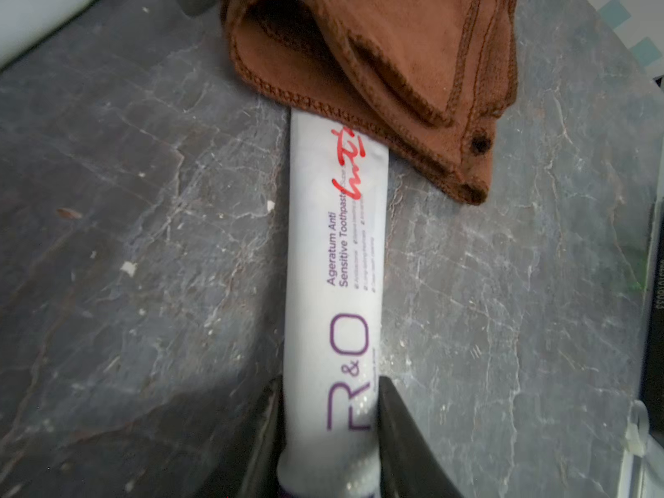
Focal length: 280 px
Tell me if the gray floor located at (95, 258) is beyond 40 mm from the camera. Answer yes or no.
Yes
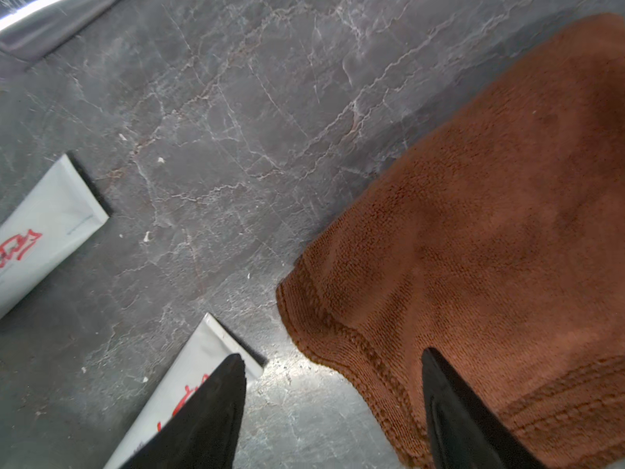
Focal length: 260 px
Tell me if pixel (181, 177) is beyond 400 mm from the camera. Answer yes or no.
No
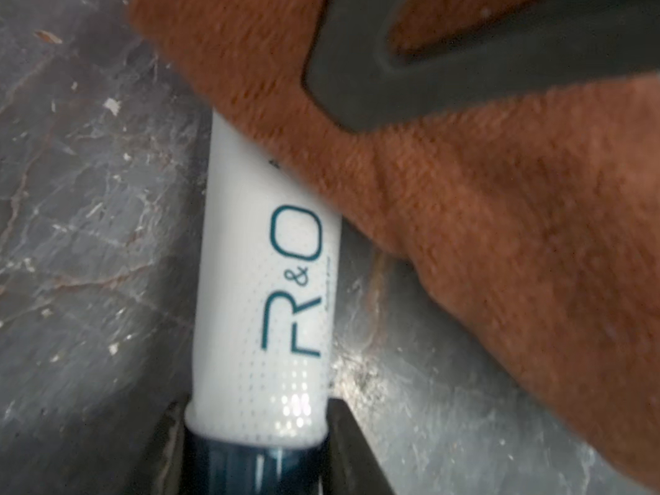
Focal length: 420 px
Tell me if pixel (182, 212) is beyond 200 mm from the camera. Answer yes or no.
No
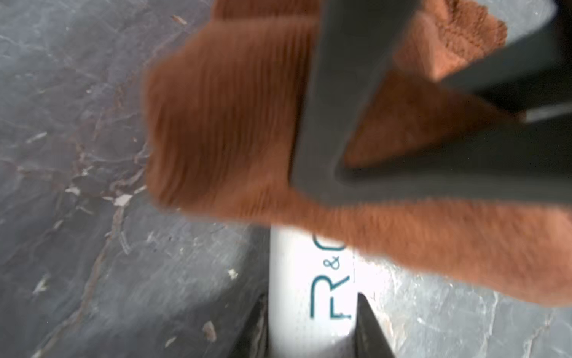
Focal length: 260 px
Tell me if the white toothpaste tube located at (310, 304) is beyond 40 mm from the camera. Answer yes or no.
Yes
